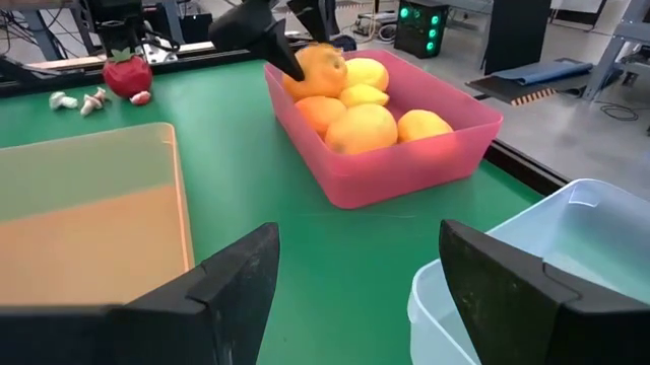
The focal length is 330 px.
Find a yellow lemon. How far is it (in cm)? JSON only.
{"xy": [360, 94], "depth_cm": 41.1}
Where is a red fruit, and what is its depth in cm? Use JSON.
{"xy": [127, 74], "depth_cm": 48.7}
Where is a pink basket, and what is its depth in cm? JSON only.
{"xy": [376, 175], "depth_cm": 29.1}
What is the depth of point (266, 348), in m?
0.211
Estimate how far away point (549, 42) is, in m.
3.444
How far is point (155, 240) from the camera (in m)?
0.281
